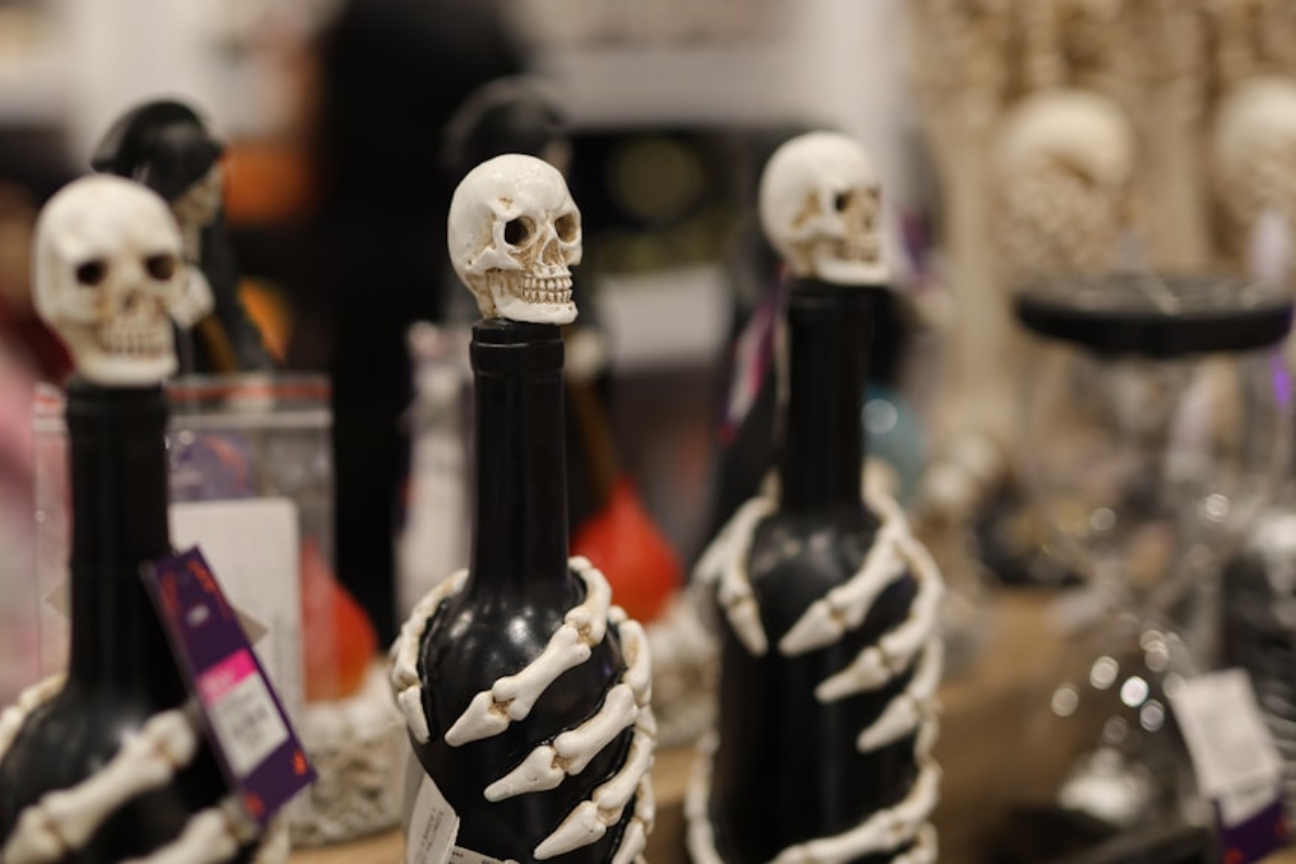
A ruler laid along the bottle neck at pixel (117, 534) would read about 81 mm.
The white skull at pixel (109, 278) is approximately 40 mm in width.
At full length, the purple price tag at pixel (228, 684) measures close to 74 mm.
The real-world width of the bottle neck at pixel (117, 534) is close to 26 mm.
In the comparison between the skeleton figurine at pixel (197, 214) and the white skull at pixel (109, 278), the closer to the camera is the white skull.
